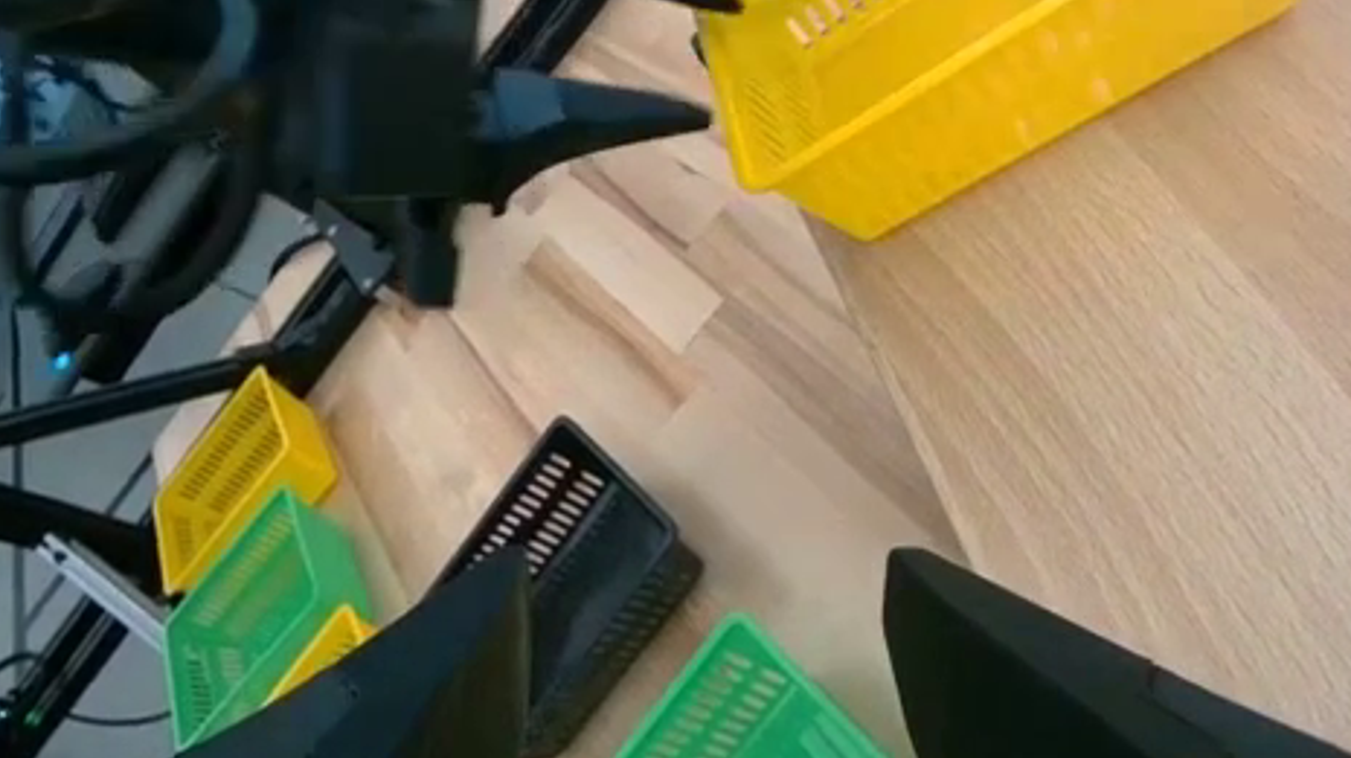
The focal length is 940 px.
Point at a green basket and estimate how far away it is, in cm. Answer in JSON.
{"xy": [280, 579], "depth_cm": 67.4}
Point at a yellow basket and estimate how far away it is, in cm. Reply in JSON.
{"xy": [1056, 4], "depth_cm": 22.7}
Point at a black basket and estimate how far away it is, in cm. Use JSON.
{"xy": [576, 518], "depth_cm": 52.0}
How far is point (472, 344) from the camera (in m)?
0.67
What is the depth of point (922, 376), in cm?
26.7
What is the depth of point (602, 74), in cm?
69.7
